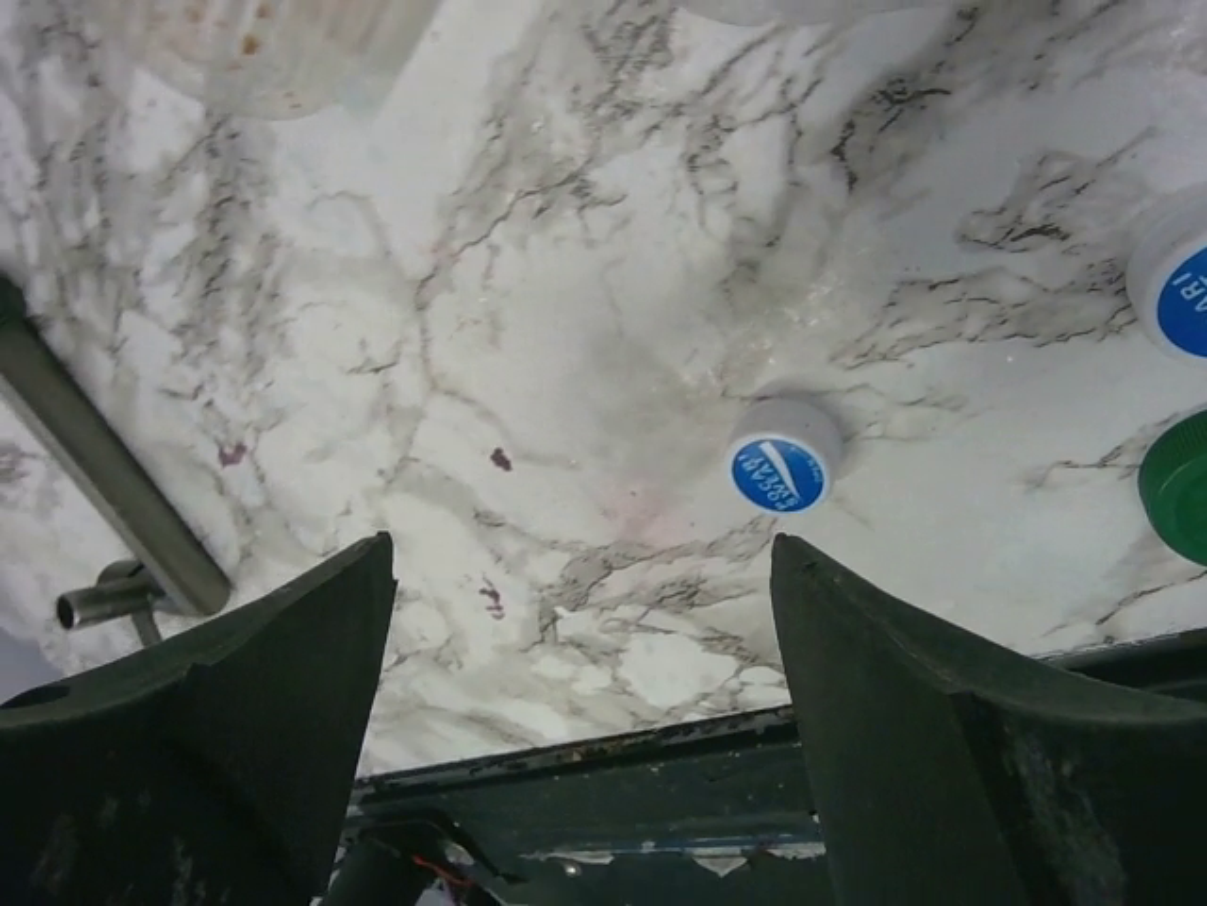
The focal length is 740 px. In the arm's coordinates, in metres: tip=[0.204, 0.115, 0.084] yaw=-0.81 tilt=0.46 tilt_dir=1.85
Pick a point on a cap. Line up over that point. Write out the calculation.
Cap: at (1175, 463)
Going straight down, the gripper lands at: (700, 369)
Offset right in the picture ≈ 0.110 m
Offset up in the picture ≈ 0.006 m, after correcting for the viewing angle (in raw pixels, the point is below the landing spot)
Picture right, in the arm's axes = (cos(yaw), sin(yaw)) = (cos(-0.81), sin(-0.81)) = (0.689, -0.724)
Picture up, in the arm's axes = (-sin(yaw), cos(yaw)) = (0.724, 0.689)
Move = offset right × picture right + offset up × picture up = 0.110 × (0.689, -0.724) + 0.006 × (0.724, 0.689) = (0.080, -0.076) m
Target = tip + move = (0.204, 0.115) + (0.080, -0.076) = (0.284, 0.039) m
Length of the move = √(0.080² + (-0.076)²) = 0.110 m
Lined up to begin with (within 0.02 m)? 0.110 ≥ 0.02, so no
